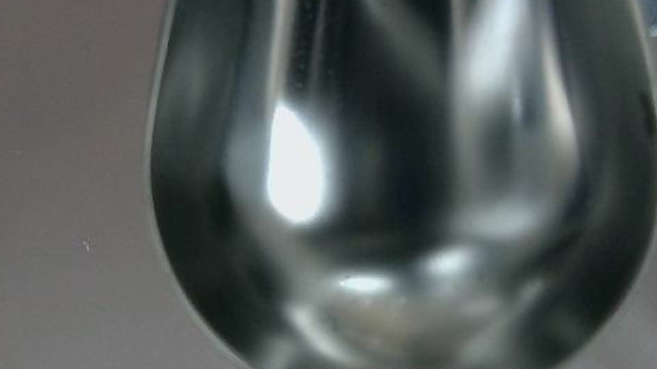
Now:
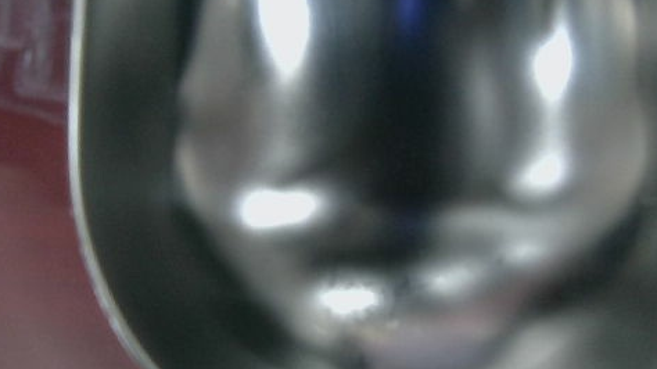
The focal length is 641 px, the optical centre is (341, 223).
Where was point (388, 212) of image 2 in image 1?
moved
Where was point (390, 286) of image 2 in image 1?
moved
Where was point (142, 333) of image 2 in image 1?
on the gripper
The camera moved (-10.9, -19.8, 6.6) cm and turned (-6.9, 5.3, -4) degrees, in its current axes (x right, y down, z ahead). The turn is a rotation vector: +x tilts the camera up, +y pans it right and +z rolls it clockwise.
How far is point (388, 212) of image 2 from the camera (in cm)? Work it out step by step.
Match in image 1: it moved, so can't triangulate
Estimated depth ≈ 10.4 cm
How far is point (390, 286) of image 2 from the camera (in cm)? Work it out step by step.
Match in image 1: it moved, so can't triangulate
Estimated depth ≈ 10.3 cm
